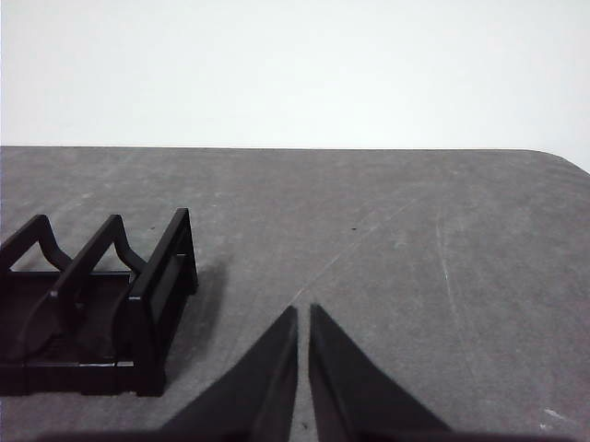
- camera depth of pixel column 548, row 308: 35 cm
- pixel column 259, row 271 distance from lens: 39 cm
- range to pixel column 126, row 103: 69 cm
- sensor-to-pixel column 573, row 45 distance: 64 cm
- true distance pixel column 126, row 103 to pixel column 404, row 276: 54 cm
